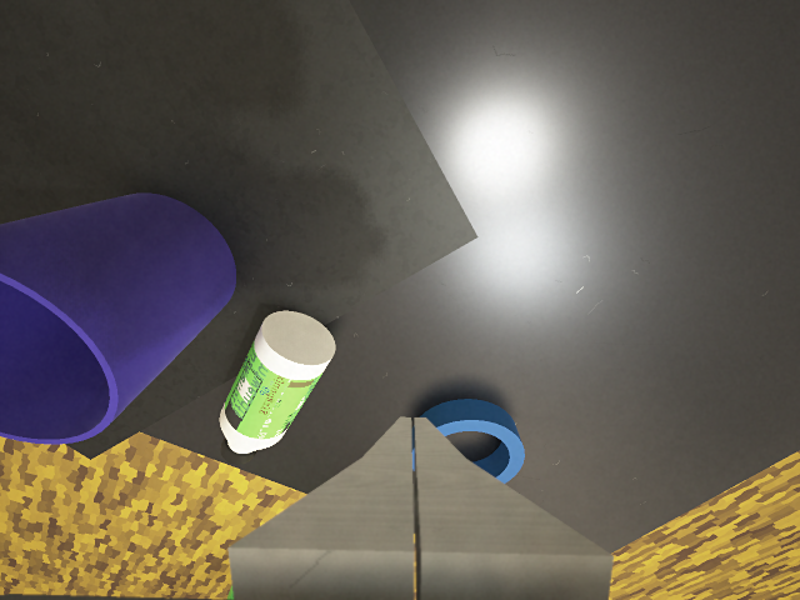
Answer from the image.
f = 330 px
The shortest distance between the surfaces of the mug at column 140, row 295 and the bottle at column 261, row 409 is 3.1 centimetres.
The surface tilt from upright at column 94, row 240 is 0°.
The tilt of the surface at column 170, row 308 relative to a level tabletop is 90°.
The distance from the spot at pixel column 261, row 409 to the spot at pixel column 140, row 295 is 11.2 centimetres.
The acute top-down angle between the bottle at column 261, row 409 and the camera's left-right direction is 59°.
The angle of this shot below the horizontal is 62°.
